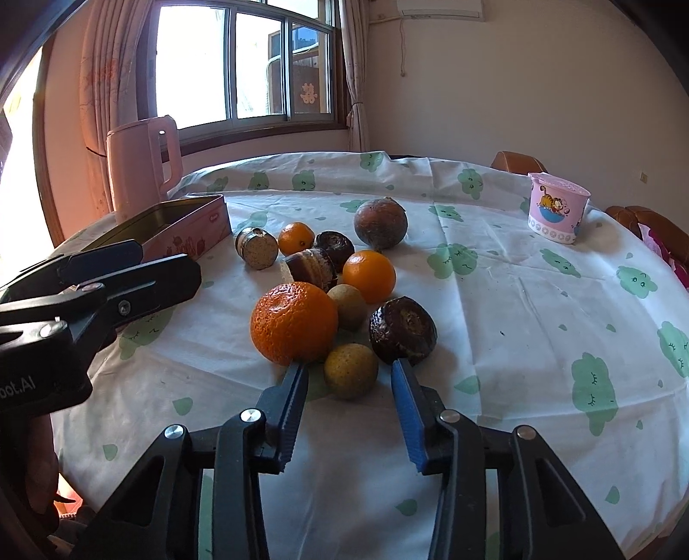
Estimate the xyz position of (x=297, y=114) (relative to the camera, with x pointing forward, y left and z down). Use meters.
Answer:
(1.627, 0.379, -1.373)

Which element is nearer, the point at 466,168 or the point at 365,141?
the point at 466,168

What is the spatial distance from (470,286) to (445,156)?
240.0cm

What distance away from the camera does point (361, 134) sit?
2043 mm

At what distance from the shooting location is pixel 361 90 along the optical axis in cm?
181.7

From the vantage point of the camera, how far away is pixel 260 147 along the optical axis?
140.4 cm

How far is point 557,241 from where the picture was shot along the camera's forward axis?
28.2 cm

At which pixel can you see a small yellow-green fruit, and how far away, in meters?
[351,371], 0.111 meters

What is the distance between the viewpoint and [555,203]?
0.847 feet

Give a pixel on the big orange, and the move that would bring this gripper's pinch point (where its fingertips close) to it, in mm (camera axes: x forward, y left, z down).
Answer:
(295,323), offset (-13, 24, -25)

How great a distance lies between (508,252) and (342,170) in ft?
0.993

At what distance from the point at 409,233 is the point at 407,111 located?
242.0 cm

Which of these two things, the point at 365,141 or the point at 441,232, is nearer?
the point at 441,232

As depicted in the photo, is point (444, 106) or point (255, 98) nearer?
point (255, 98)

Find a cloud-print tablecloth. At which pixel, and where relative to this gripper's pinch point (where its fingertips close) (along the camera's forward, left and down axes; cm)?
[495,309], offset (4.0, -10.6, -2.7)

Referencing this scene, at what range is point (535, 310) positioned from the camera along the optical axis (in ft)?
0.550

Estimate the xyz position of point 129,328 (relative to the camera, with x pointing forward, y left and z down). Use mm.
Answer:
(156, 173, 25)

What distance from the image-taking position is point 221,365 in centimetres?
13.6

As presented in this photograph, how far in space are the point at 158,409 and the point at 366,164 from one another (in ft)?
1.468

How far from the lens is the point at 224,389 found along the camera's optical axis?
0.123m
